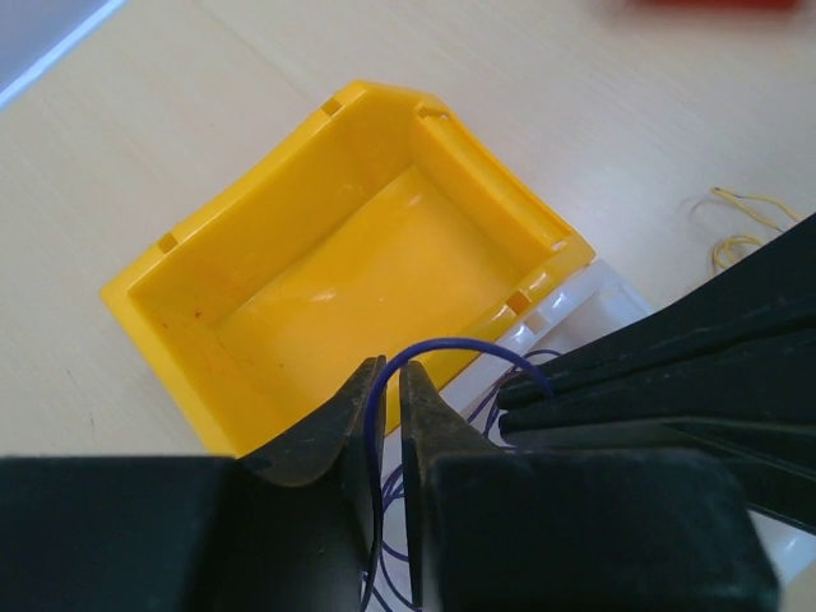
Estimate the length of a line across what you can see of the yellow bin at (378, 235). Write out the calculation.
Real size ≈ 17.5 cm
Edge pixels: (182, 408), (491, 154)
Size in the image = sqrt((491 - 182)^2 + (408 - 154)^2) = 400 px
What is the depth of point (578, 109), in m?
0.28
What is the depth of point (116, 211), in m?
0.29
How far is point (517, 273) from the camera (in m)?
0.26
